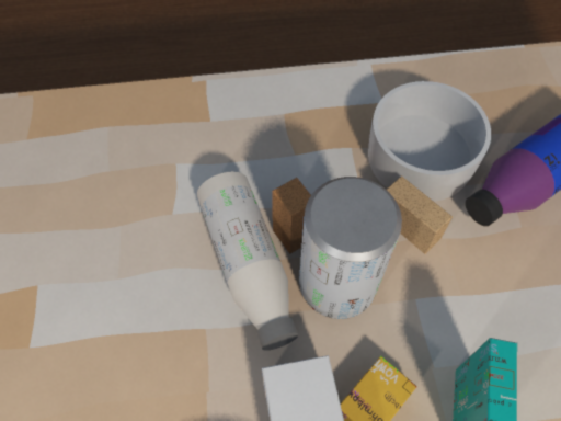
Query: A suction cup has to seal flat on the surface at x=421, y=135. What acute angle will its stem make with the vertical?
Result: 0°
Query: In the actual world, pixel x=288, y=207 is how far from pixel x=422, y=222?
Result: 115 mm
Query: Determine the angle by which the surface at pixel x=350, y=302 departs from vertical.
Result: 0°
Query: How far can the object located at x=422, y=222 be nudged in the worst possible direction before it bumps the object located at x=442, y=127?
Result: 5 mm
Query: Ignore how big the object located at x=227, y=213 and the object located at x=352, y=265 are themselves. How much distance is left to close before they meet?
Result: 10 mm
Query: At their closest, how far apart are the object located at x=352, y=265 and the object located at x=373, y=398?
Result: 40 mm
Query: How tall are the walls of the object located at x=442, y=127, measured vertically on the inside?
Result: 43 mm
